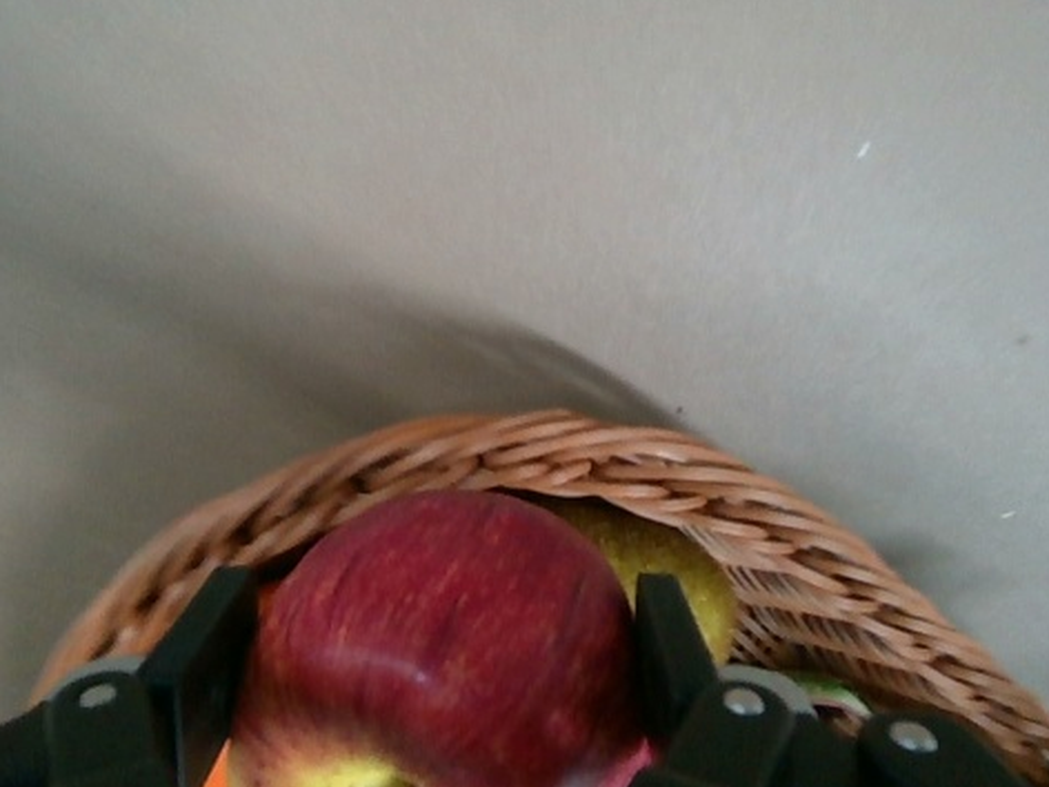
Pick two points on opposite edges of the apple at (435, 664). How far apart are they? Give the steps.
Real span ≈ 6.3 cm
Opposite edges: (250, 664), (634, 664)
Span in the image = 634 − 250 = 384 px
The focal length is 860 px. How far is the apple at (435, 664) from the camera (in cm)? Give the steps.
Depth = focal length × real span ÷ span in the image = 860 × 6.3 ÷ 384 = 14.1 cm
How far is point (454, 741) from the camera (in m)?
0.130
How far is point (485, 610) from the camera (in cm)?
13.9
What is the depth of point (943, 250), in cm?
25.6
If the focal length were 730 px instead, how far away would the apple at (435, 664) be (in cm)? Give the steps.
Depth = focal length × real span ÷ span in the image = 730 × 6.3 ÷ 384 = 12.0 cm
